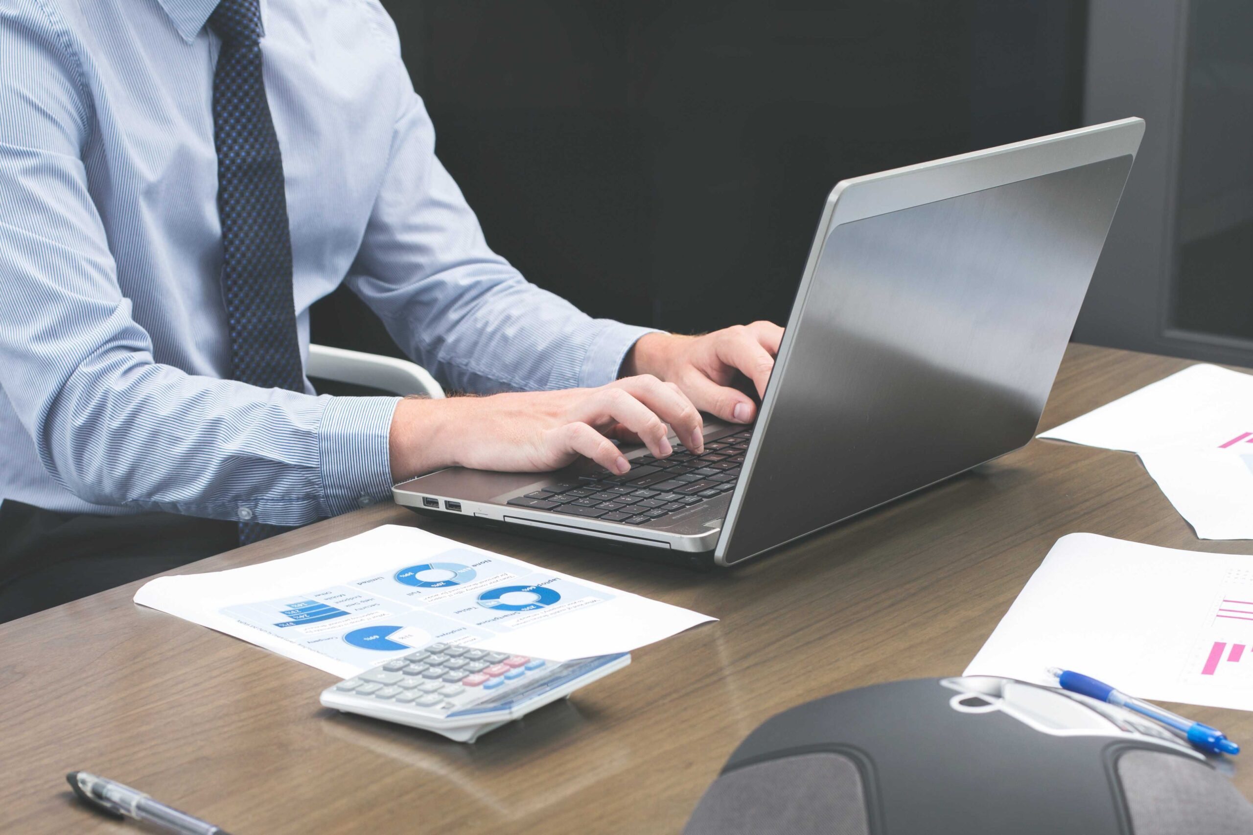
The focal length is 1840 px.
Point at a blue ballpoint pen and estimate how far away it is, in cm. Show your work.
Position in the image: (1149, 710)
Endpoints: (1049, 670), (1240, 750)
Size in the image = √((1240 − 1049)² + (750 − 670)²) = 207 px
Real size ≈ 8.9 cm
Depth = focal length × real size ÷ size in the image = 1840 × 8.9 ÷ 207 = 79.1 cm
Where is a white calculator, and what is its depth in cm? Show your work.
Position in the image: (465, 688)
Endpoints: (322, 701), (628, 663)
Size in the image = √((628 − 322)² + (701 − 663)²) = 308 px
Real size ≈ 13.8 cm
Depth = focal length × real size ÷ size in the image = 1840 × 13.8 ÷ 308 = 82.4 cm
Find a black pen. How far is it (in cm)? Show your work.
Position in the image: (137, 805)
Endpoints: (65, 779), (228, 834)
Size in the image = √((228 − 65)² + (834 − 779)²) = 172 px
Real size ≈ 7.2 cm
Depth = focal length × real size ÷ size in the image = 1840 × 7.2 ÷ 172 = 77.0 cm
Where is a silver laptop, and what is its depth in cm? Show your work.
Position in the image: (860, 360)
Endpoints: (489, 525), (1140, 134)
Size in the image = √((1140 − 489)² + (525 − 134)²) = 759 px
Real size ≈ 40.8 cm
Depth = focal length × real size ÷ size in the image = 1840 × 40.8 ÷ 759 = 98.9 cm
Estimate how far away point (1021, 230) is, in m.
0.99
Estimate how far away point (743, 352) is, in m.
1.22
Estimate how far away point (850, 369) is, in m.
0.93
